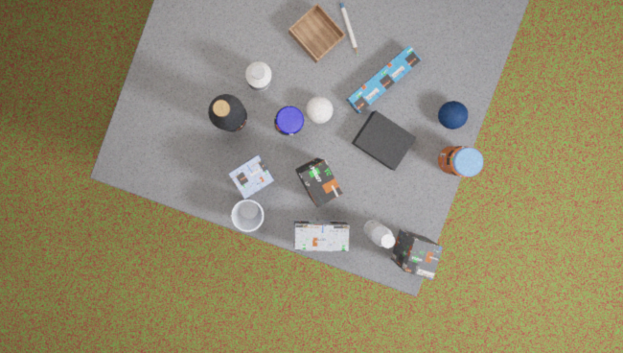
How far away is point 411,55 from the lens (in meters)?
1.14

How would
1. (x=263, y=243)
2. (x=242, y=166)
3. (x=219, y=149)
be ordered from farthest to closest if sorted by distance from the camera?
(x=263, y=243) > (x=219, y=149) > (x=242, y=166)

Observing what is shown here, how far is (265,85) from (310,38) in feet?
0.61

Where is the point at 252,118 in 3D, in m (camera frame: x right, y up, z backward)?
(-0.148, 0.145, -1.153)

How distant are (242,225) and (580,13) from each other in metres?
1.60

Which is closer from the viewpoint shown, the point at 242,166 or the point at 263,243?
the point at 242,166

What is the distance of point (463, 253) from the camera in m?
1.88

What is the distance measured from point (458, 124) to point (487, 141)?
780 mm

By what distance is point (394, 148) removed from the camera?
1.15 metres

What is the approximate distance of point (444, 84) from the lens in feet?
3.92

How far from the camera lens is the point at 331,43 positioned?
3.793 feet

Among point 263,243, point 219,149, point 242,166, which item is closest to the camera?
point 242,166

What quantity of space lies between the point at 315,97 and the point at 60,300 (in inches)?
52.22

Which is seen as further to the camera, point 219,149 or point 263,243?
point 263,243

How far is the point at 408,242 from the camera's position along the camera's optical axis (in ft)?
3.69

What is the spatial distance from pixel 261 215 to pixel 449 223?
1009 mm

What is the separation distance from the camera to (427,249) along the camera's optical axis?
1097 mm

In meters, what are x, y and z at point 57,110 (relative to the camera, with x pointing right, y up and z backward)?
(-0.956, 0.247, -1.678)

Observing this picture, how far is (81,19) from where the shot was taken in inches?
65.42

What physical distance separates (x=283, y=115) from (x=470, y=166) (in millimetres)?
451

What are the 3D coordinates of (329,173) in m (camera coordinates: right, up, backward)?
(0.038, 0.008, -1.019)

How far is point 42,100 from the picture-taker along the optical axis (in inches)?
65.72
